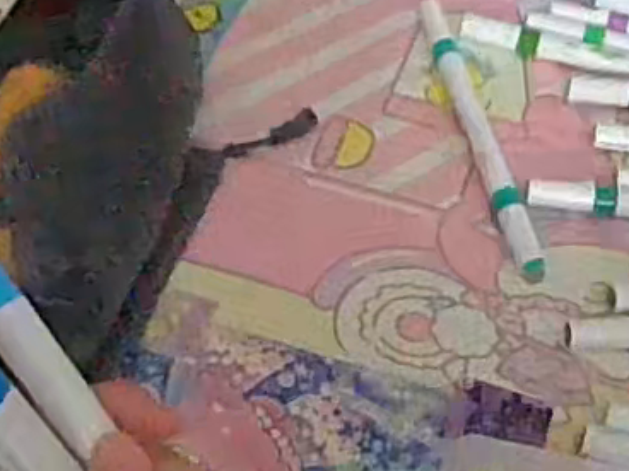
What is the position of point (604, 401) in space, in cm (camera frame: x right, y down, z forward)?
(11.3, 6.5, 36.3)

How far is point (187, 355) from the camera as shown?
38.5 centimetres

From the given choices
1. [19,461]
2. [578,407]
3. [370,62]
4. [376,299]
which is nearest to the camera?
[19,461]

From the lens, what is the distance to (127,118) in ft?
1.446

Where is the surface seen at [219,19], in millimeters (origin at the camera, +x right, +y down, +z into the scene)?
(-47, -109, 502)

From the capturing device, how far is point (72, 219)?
40.5 cm

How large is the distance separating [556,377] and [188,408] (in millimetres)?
146

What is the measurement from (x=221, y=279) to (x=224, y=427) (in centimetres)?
7.0

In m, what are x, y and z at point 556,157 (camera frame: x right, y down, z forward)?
(0.111, -0.035, 0.435)

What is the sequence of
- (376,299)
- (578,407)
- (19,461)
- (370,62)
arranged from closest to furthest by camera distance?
(19,461), (578,407), (376,299), (370,62)

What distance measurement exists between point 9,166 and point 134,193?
0.052 m

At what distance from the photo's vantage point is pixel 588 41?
48.0 cm

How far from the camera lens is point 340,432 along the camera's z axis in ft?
1.196

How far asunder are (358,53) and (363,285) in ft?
0.461

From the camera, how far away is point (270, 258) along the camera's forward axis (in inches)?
16.33

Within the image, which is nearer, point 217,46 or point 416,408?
point 416,408

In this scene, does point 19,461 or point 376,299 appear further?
point 376,299

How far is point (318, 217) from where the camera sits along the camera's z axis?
1.405ft

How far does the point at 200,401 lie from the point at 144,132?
134 millimetres

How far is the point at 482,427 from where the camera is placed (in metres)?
0.363

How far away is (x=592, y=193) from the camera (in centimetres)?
42.3

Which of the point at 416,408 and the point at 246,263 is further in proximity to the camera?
the point at 246,263

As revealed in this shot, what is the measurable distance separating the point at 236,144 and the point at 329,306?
95mm
